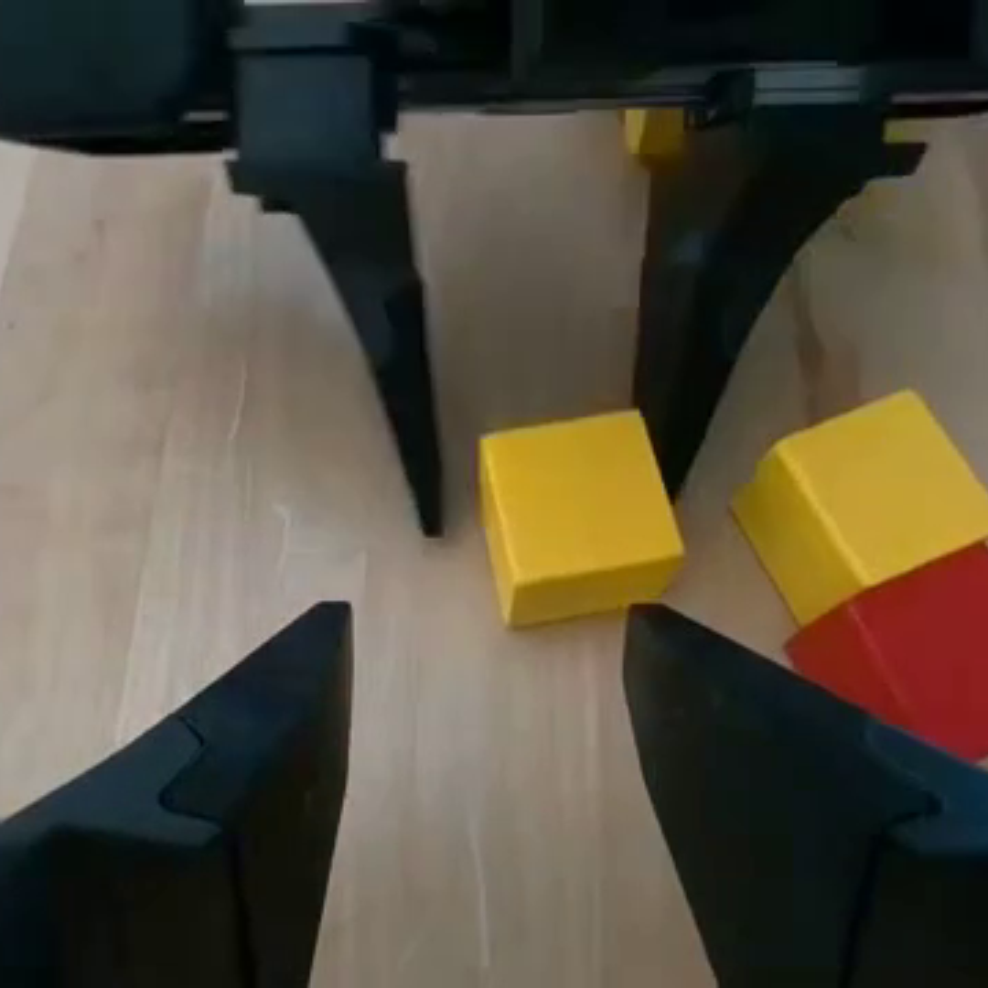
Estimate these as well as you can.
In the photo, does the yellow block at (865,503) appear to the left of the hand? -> No
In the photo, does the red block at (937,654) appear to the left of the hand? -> No
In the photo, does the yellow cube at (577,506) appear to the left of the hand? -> No
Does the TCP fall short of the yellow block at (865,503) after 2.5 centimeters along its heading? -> Yes
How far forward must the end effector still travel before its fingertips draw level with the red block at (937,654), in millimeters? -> Approx. 32 millimeters
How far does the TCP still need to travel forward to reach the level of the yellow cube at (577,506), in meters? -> Approx. 0.051 meters
